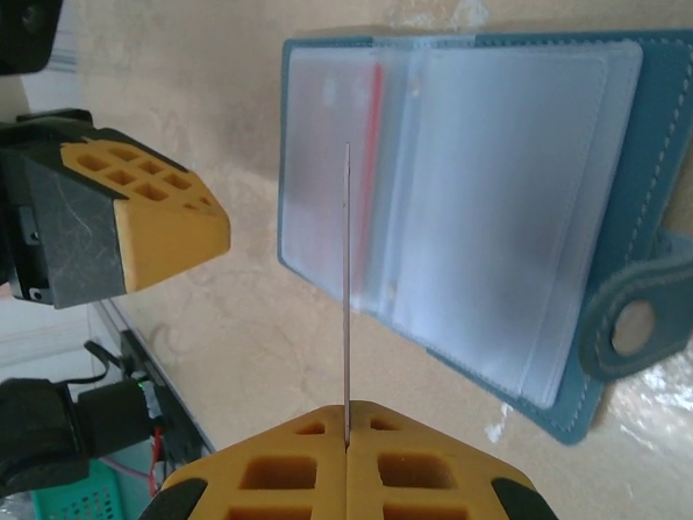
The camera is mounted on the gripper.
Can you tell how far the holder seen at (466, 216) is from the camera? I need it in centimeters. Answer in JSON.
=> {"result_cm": 14.1}
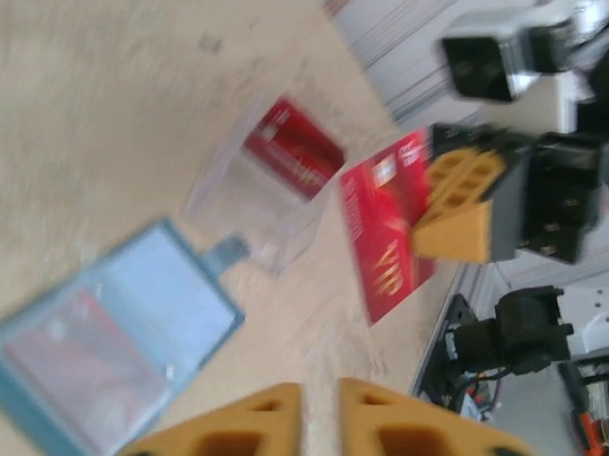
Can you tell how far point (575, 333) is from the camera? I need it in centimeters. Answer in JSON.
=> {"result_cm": 46.5}
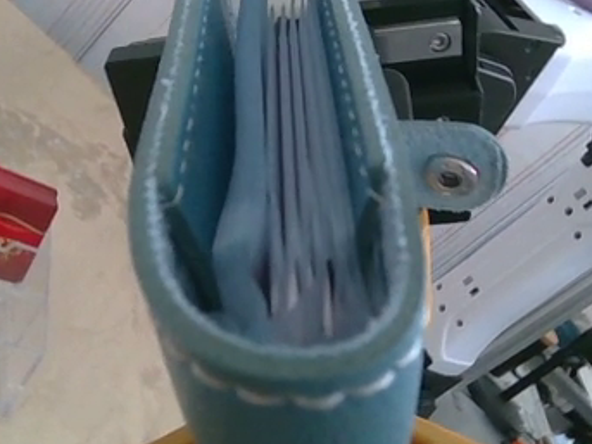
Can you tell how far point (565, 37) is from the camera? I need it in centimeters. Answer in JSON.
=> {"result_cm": 29.2}
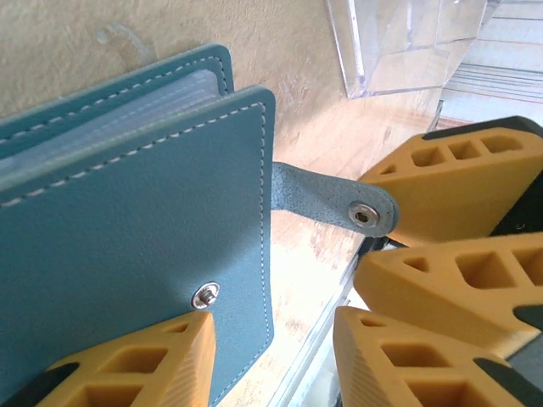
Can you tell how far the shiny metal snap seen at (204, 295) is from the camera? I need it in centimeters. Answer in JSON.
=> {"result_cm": 9.0}
